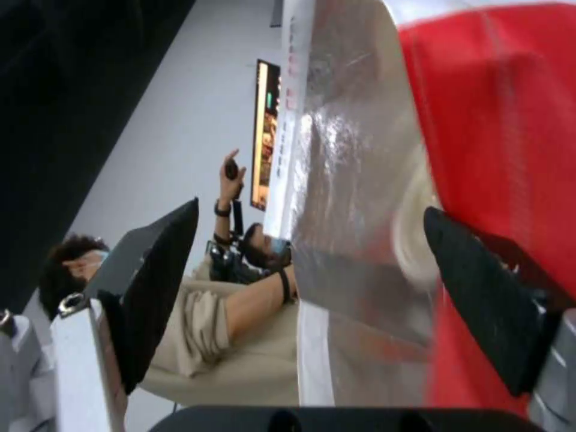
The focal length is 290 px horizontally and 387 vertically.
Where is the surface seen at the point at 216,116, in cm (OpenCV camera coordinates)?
(-105.0, -107.3, 420.0)

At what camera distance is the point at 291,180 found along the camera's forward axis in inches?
14.79

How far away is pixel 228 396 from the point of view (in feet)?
2.572

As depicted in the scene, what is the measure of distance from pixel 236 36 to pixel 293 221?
5383mm

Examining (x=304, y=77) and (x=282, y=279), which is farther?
(x=282, y=279)

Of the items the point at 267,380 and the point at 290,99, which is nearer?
the point at 290,99

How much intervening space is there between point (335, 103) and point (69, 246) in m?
1.068

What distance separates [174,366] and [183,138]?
138.96 inches

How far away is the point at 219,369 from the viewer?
78.6cm

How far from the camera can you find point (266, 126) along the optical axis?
4.303 ft

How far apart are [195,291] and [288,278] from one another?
0.269 m

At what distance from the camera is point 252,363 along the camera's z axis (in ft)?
2.583

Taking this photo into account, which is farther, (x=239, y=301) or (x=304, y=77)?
(x=239, y=301)

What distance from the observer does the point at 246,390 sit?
786 millimetres

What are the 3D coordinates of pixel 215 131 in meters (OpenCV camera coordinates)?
(-1.026, -0.890, 4.075)

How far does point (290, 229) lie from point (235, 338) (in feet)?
1.610

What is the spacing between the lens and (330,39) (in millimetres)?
314

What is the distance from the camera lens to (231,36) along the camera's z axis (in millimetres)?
5108

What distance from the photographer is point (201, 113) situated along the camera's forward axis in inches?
165.04

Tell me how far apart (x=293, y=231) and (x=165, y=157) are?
3.795 m

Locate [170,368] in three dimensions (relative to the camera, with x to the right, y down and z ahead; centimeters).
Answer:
(-31.7, 30.5, 77.3)
